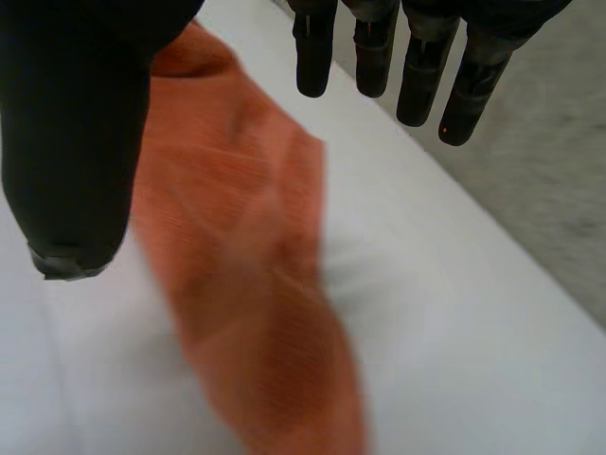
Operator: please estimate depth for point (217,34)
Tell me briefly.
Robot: Estimated at 50.3 centimetres.
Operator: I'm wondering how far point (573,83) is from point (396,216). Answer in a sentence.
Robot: My estimate is 30.0 centimetres.
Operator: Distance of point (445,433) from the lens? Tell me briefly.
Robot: Looks like 22.2 centimetres.
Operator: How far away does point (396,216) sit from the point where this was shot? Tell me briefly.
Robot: Somewhere near 38.6 centimetres.
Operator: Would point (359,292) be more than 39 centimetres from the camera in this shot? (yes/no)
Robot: No
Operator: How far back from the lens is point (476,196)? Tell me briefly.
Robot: 55.6 centimetres, roughly.
